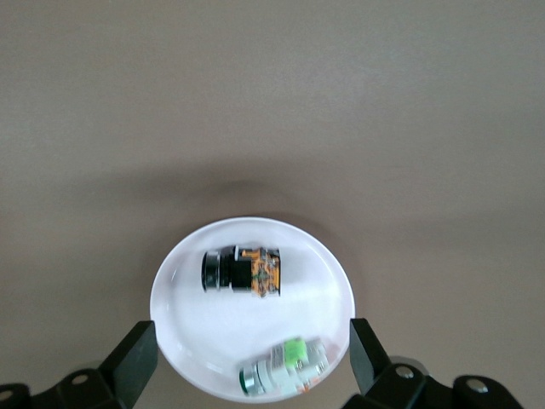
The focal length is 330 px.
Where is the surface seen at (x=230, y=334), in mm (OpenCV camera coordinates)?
(-42, 124, 316)

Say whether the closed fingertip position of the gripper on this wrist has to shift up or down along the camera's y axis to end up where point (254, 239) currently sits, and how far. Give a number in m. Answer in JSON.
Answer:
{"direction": "up", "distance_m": 0.030}

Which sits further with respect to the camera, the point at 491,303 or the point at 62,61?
the point at 491,303

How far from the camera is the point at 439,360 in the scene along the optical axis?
0.323 m

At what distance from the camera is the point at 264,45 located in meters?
0.263

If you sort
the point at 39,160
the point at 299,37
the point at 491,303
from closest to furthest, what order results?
the point at 299,37
the point at 39,160
the point at 491,303

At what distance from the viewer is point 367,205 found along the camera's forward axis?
29.0cm

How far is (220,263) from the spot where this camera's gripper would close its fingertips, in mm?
117

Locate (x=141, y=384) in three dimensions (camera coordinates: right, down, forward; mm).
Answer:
(-54, 73, 133)

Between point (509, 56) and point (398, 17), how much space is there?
0.096 m

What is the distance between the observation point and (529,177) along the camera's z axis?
0.925 ft

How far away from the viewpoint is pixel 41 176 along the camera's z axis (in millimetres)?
290

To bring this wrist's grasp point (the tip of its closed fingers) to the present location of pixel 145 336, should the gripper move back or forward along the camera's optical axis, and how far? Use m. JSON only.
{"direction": "back", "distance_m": 0.027}

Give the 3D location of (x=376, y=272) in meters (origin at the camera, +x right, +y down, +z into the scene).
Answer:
(0.095, 0.061, 0.304)

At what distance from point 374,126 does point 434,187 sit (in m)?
0.076

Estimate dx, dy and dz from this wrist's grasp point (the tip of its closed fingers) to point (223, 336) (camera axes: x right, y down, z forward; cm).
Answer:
(-3.8, 6.6, 15.3)

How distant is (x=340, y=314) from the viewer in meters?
0.307

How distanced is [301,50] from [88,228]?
0.244 metres

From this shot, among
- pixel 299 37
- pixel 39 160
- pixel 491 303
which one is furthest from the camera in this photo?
pixel 491 303

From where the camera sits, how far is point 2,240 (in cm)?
30.3

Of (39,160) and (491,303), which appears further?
(491,303)

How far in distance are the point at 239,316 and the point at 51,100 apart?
251 millimetres

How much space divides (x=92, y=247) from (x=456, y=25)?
36.4cm

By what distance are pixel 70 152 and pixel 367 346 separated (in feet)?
0.936

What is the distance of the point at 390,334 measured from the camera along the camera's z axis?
0.318m

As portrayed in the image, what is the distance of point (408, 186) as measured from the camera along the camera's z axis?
0.286m

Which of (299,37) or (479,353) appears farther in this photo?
(479,353)
